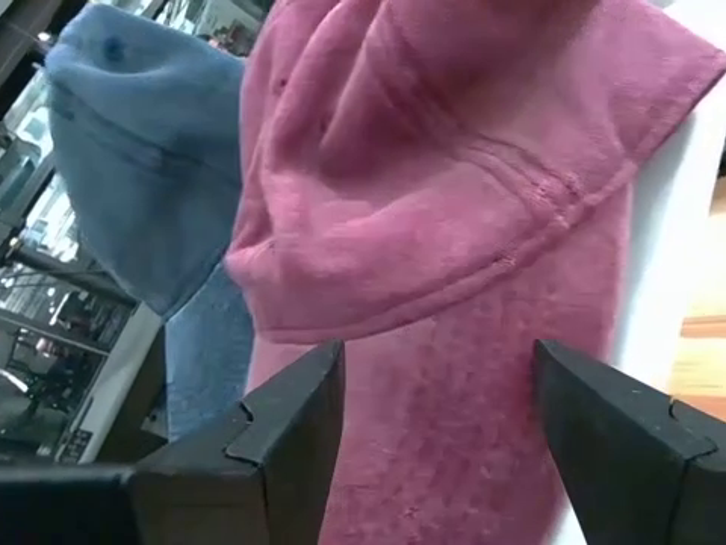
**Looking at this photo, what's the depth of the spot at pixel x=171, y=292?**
0.252 meters.

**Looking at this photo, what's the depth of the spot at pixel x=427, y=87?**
0.129 meters.

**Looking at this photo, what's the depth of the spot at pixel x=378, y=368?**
0.122 meters.

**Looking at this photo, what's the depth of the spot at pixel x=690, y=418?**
0.065 meters.

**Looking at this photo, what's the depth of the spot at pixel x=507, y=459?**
0.113 meters.

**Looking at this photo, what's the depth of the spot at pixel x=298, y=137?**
0.149 meters.

